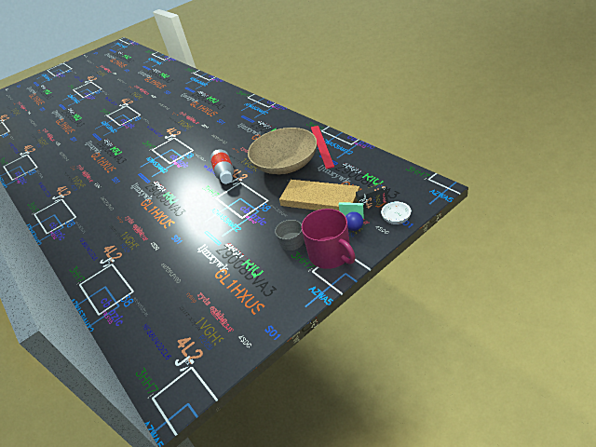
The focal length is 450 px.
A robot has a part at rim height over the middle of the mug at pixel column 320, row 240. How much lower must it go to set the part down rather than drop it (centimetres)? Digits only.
8

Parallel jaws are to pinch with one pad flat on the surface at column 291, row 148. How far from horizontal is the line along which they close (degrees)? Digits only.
57

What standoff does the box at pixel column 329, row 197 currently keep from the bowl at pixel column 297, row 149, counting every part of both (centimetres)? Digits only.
2

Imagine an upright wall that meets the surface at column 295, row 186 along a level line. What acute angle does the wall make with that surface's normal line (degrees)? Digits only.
0

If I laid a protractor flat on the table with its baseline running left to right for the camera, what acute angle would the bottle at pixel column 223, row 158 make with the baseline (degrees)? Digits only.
73

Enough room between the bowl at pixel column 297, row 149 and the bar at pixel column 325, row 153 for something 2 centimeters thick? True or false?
true

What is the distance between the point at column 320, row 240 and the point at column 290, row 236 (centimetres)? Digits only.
15

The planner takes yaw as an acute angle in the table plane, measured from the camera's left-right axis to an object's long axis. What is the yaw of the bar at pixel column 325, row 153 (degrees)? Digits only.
81

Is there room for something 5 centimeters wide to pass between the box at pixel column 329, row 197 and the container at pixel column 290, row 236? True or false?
true

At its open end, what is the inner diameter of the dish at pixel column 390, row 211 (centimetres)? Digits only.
5

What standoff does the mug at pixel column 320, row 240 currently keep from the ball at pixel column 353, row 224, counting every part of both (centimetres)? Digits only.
2

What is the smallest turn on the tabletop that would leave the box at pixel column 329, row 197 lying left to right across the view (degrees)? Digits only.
21

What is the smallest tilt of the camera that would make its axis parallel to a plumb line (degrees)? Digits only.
48

